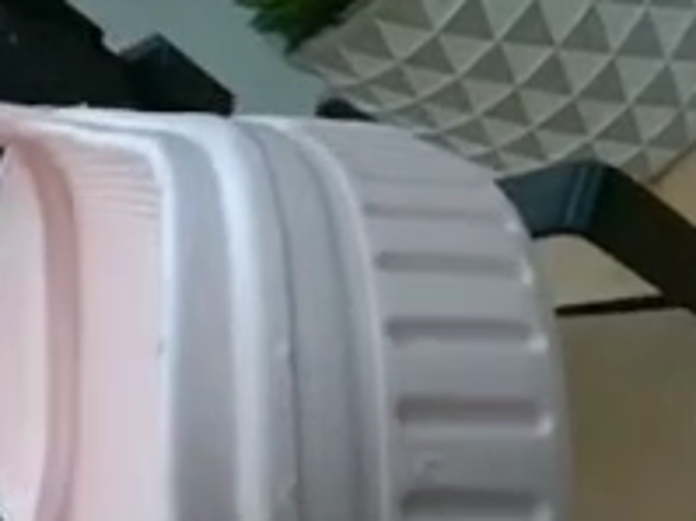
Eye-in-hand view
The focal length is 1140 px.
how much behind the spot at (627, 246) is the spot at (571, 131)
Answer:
234 mm
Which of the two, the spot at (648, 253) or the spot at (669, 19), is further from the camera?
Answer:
the spot at (669, 19)
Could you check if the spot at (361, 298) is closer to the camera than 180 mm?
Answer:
yes
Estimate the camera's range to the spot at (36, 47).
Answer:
310 mm
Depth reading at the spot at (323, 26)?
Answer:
384 mm
